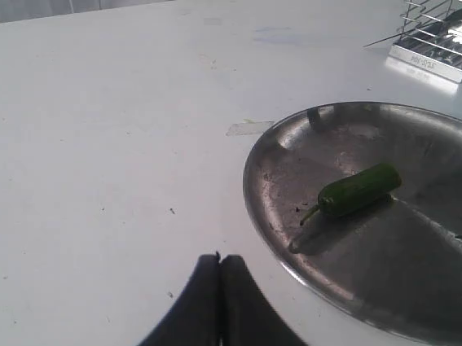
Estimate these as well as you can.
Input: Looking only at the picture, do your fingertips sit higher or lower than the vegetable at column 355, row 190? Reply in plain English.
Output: The fingertips are lower in the picture.
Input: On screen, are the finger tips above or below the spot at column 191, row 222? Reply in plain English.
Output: In the photo, the finger tips are below the spot at column 191, row 222.
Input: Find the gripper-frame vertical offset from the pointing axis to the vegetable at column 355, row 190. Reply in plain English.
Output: Move 4.1cm down.
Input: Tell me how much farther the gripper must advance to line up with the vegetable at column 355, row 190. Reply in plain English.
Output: 17.5cm or so.
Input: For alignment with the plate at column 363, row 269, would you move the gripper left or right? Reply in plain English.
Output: right
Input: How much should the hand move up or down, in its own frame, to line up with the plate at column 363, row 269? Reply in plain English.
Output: Move 7.8cm down.
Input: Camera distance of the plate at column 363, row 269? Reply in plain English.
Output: Its depth is about 26.5cm.
